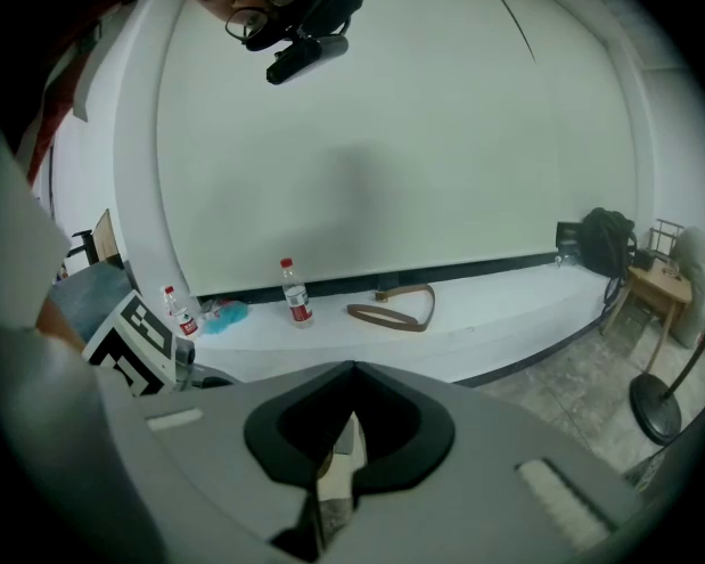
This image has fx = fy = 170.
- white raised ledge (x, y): column 502, row 311
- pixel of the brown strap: column 391, row 316
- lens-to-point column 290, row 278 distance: 18.7 inches
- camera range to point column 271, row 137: 16.2 inches
